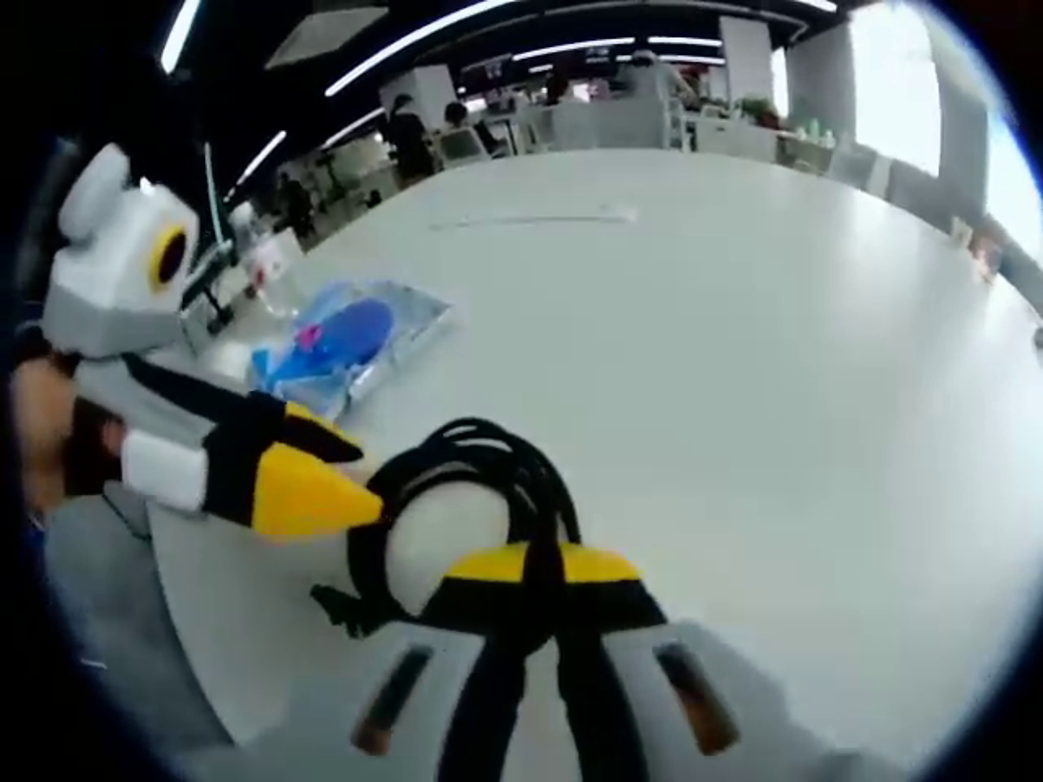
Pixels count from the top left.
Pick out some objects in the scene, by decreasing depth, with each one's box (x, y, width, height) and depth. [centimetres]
office chair: [437, 127, 54, 42], 225.4 cm
blue plastic package: [251, 280, 200, 140], 25.7 cm

